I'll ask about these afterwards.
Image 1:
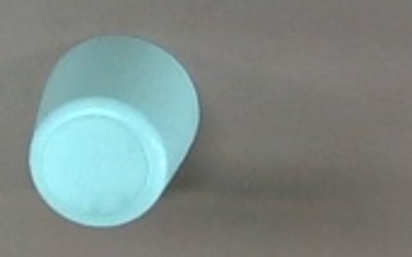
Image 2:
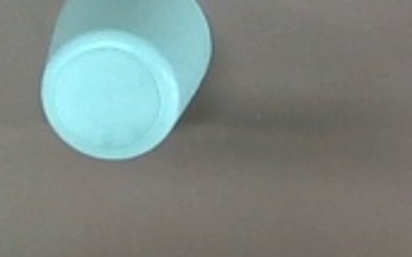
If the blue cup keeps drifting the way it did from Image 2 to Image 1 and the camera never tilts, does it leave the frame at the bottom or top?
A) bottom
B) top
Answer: A
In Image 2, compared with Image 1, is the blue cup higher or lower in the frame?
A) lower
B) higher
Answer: B
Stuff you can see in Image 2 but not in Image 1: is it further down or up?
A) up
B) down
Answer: B
